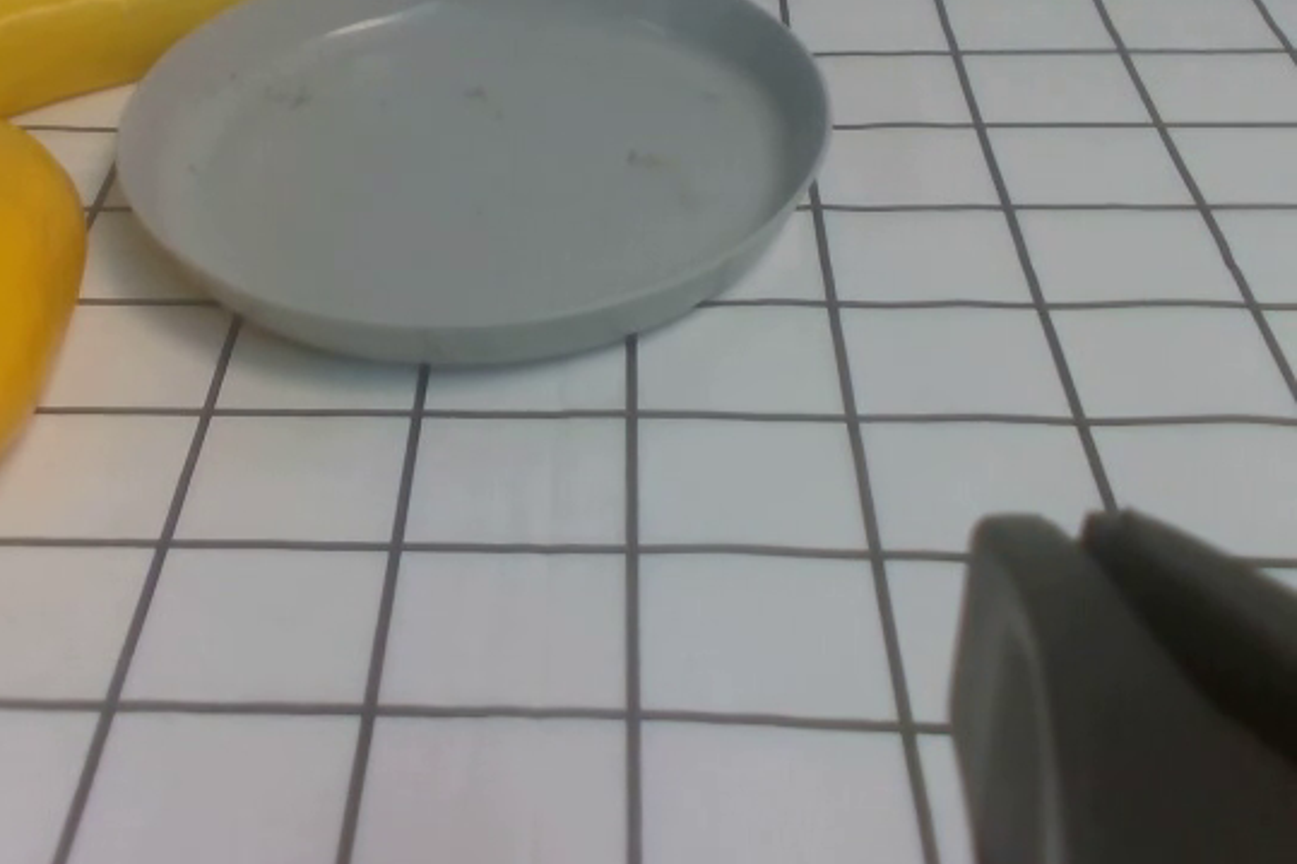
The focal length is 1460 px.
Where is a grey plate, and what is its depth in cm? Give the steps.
Location: (482, 138)
Edge pixels: (119, 156), (824, 156)
Apparent size = 824 - 119 = 705 px
Physical size ~ 18.8 cm
Distance from the camera = focal length * physical size / apparent size = 1460 * 18.8 / 705 = 38.9 cm
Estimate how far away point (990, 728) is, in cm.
11.1
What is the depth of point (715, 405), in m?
0.334
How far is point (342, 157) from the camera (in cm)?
40.9
